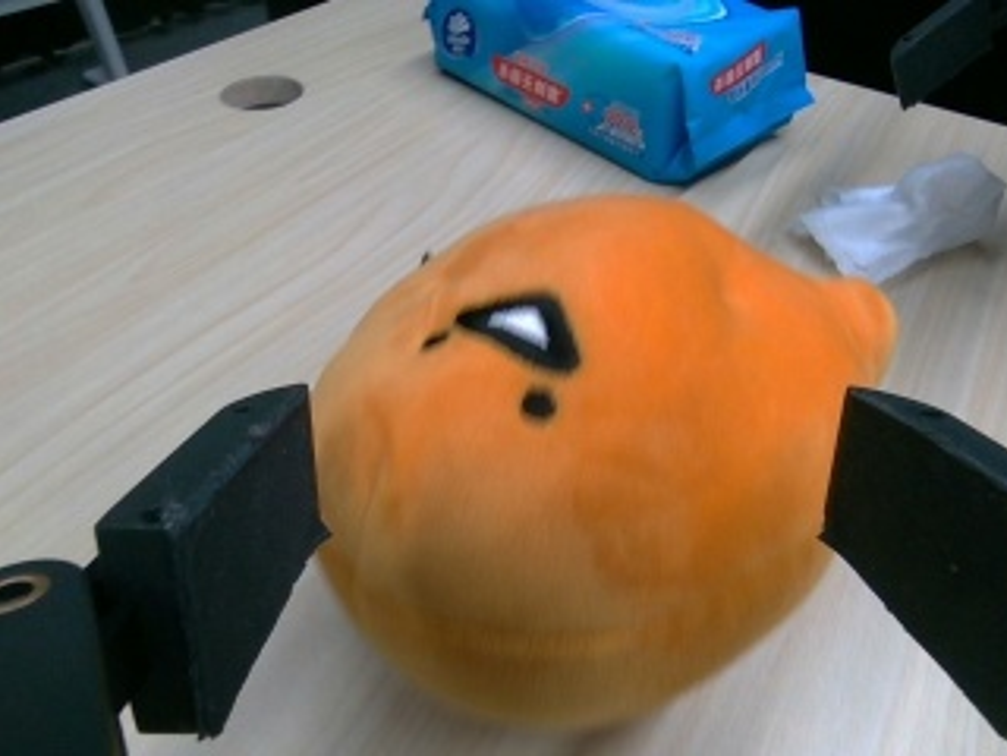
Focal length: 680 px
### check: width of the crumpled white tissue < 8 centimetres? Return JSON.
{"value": true}

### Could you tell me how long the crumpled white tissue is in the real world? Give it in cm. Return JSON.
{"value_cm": 8.1}

